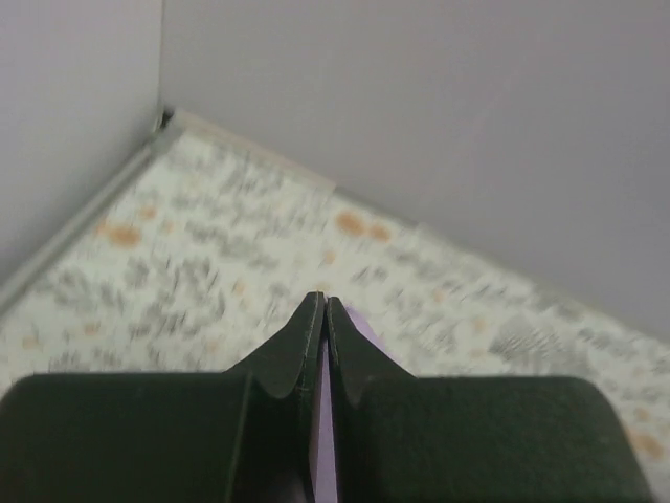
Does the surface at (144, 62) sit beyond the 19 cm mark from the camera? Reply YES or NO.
YES
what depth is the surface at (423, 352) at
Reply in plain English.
In camera coordinates, the surface at (423, 352) has a depth of 43.2 cm.
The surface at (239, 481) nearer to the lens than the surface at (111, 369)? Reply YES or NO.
YES
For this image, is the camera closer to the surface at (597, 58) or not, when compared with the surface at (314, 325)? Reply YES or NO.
NO
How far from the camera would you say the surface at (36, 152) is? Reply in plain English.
Looking through the camera, the surface at (36, 152) is about 34.9 cm away.
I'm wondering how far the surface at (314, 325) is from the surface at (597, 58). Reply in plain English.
As the crow flies, the surface at (597, 58) to the surface at (314, 325) is 45.0 cm.
